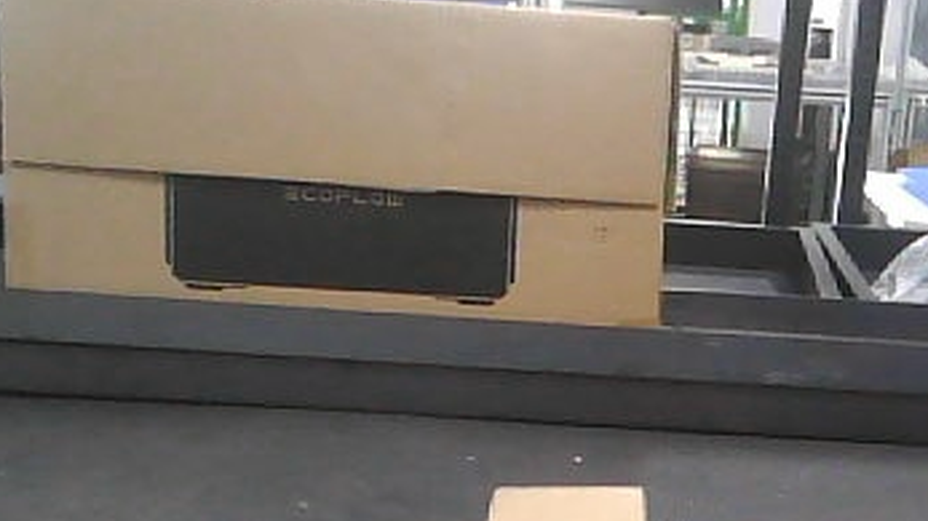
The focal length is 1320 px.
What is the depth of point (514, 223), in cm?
95.1
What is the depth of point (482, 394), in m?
0.957
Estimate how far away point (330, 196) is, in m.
0.946
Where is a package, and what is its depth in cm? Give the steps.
Pixel: (217, 145)
Edge pixels: (4, 129), (668, 175)
Apparent span = √((668 - 4)² + (175 - 129)²) = 666 px
Real span ≈ 47.5 cm
Depth = focal length · real span / apparent span = 1320 · 47.5 / 666 = 94.1 cm
